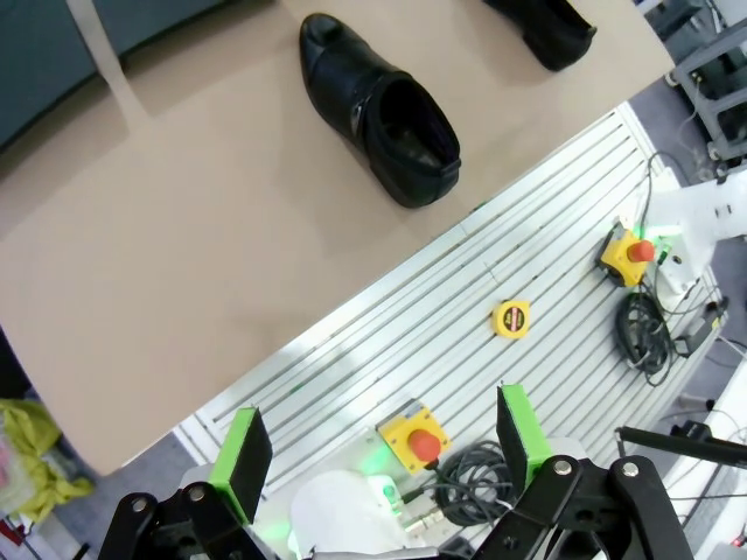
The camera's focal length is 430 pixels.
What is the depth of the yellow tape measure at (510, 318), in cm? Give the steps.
Physical size ≈ 5.6 cm
Opposite edges: (509, 337), (511, 301)
Size in the image = √((511 − 509)² + (337 − 301)²) = 36 px
Depth = focal length × physical size ÷ size in the image = 430 × 5.6 ÷ 36 = 66.9 cm
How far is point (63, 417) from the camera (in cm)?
37.6
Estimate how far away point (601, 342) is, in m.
0.706
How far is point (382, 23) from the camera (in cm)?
48.9
